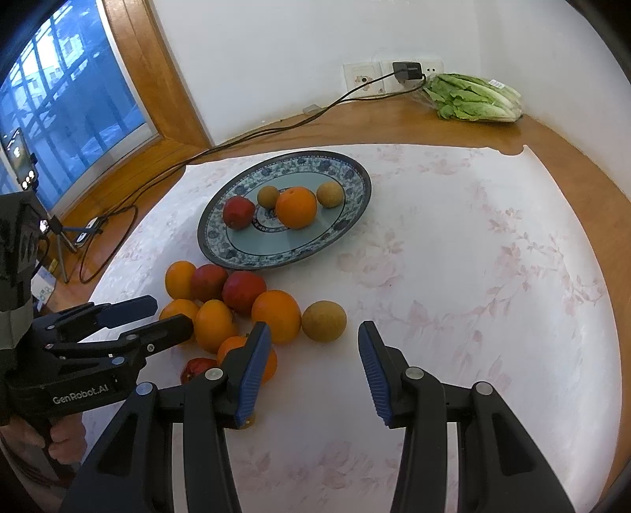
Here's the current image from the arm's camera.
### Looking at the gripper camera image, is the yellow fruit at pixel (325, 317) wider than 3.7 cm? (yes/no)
No

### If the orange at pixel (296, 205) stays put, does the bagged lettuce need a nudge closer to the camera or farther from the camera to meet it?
Closer

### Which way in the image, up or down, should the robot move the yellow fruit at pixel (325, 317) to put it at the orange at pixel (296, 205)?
Up

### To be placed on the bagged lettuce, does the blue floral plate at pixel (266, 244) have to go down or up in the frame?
Up

